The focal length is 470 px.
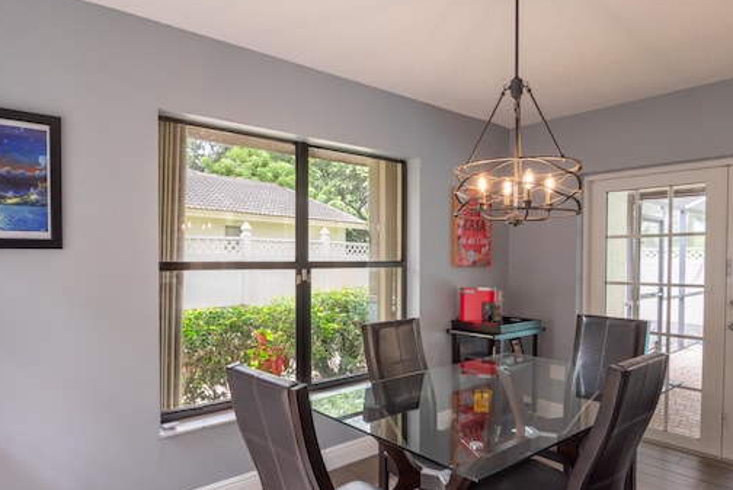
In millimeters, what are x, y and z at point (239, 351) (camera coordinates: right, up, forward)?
(-742, -616, 2702)

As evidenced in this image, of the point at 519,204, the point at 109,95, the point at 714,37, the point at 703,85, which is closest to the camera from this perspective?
the point at 519,204

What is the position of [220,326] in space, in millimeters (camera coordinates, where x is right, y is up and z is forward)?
(-829, -460, 2626)

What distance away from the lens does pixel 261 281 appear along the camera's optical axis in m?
2.79

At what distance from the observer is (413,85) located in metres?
3.17

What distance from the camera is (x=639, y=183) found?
3621mm

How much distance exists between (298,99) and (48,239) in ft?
5.01

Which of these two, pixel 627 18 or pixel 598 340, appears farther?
pixel 598 340

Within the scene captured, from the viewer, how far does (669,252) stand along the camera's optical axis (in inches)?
137

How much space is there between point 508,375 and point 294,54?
2.16m

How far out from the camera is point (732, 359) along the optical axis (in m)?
3.23

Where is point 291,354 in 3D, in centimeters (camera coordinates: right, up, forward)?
(-47, -68, 293)

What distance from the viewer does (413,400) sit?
222 cm

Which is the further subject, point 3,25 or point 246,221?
point 246,221

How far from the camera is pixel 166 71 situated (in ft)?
7.51

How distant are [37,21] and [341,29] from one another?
4.43ft

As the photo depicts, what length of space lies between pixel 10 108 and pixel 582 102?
3.51 metres

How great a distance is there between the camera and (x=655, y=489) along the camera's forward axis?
282 cm

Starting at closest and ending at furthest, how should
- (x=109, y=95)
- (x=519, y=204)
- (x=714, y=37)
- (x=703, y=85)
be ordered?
(x=519, y=204) < (x=109, y=95) < (x=714, y=37) < (x=703, y=85)

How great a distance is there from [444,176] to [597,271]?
4.69 feet

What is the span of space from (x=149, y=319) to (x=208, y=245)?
522 mm

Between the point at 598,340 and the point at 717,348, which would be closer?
the point at 598,340

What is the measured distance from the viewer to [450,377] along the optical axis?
2.62m
